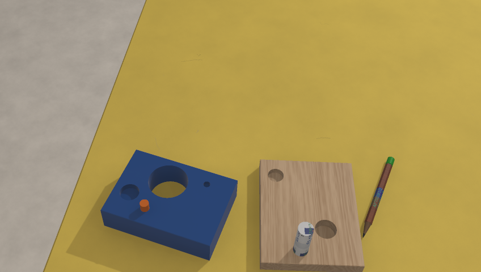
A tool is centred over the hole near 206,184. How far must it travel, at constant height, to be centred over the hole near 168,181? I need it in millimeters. ~40 millimetres
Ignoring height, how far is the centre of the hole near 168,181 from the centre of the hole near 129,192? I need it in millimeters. ~40 millimetres
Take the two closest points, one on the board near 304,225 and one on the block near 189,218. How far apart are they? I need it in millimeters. ~24 millimetres
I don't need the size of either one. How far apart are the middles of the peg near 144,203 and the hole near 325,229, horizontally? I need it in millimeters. ~181 millimetres
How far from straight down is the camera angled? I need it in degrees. ~40 degrees
